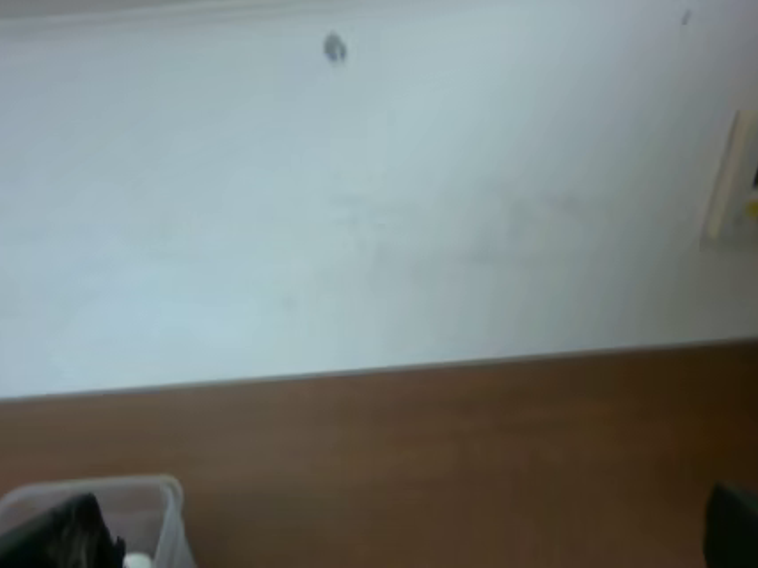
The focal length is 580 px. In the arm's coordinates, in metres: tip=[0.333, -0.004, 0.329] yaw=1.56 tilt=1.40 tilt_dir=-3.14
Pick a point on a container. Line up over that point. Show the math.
Container: at (141, 499)
Where the gripper would land: below the image
Offset right in the image ~ -0.192 m
Offset up in the image ~ 0.207 m
Image right, in the arm's axes = (cos(yaw), sin(yaw)) = (cos(1.56), sin(1.56)) = (0.011, 1.000)
Image up, in the arm's axes = (-sin(yaw), cos(yaw)) = (-1.000, 0.011)
Move = offset right * image right + offset up * image up = -0.192 * (0.011, 1.000) + 0.207 * (-1.000, 0.011) = (-0.209, -0.190) m
Target = tip + move = (0.333, -0.004) + (-0.209, -0.190) = (0.124, -0.194) m
Distance to move = sqrt((-0.209)**2 + (-0.190)**2) = 0.282 m
Lined up before the move (within 0.02 m)? 0.282 >= 0.02, so no
